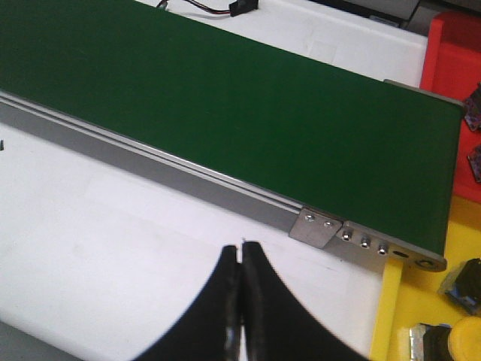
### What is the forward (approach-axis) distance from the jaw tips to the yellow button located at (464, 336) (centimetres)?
9.4cm more.

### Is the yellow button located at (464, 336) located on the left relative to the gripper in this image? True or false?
false

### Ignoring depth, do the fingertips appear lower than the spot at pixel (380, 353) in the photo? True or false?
False.

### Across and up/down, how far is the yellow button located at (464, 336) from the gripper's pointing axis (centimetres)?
Go 14.5cm to the right and 11.6cm down.

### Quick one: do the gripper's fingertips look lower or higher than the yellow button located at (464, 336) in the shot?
The gripper's fingertips are higher in the shot.

